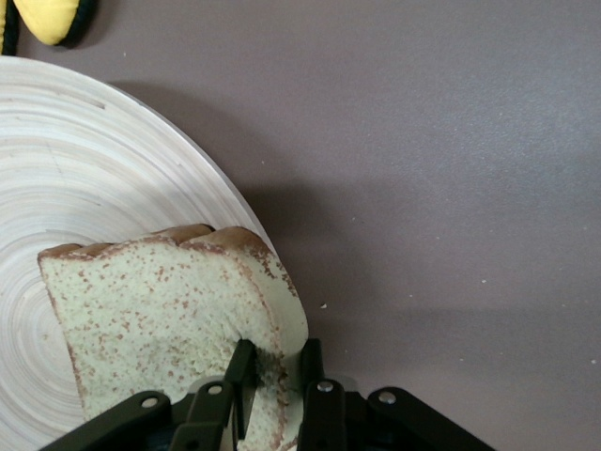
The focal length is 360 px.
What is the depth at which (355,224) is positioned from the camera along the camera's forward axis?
0.192 meters

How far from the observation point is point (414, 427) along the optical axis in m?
0.096

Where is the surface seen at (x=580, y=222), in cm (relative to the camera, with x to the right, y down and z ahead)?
(13.4, -0.2, 17.4)

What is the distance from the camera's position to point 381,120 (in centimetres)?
18.4

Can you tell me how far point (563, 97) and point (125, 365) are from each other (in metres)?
0.248

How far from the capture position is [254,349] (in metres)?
0.150

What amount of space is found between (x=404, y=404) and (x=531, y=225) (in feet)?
0.400

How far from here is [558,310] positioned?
181mm

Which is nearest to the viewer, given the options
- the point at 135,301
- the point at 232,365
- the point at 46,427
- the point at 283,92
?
the point at 232,365

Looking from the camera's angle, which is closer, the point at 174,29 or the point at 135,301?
the point at 135,301

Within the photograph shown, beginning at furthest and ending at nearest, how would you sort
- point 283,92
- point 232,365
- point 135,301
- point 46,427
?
point 46,427
point 283,92
point 135,301
point 232,365

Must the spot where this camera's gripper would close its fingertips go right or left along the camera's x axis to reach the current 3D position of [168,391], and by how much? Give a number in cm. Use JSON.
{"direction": "left", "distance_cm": 5.4}

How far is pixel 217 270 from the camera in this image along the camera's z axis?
0.150 m

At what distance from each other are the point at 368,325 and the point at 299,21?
0.537ft

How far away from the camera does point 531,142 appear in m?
0.173

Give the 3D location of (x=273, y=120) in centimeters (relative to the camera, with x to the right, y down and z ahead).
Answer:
(-1.5, -5.6, 19.2)

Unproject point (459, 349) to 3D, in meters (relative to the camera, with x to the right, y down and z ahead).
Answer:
(0.083, 0.065, 0.191)

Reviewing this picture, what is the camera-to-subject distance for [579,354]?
18.1 cm

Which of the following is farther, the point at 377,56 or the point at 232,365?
the point at 377,56

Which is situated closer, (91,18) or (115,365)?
(115,365)

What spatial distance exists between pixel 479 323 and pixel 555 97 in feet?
0.381

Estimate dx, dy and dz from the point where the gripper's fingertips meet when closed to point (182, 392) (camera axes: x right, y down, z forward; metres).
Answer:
(-0.046, 0.019, 0.008)

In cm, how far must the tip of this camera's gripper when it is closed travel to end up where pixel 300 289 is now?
4.6

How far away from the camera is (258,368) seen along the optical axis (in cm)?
15.0

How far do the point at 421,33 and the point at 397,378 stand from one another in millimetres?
179

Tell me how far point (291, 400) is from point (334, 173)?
11.0 cm

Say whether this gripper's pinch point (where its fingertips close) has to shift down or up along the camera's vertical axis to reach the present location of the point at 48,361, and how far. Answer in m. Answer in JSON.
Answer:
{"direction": "down", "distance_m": 0.023}
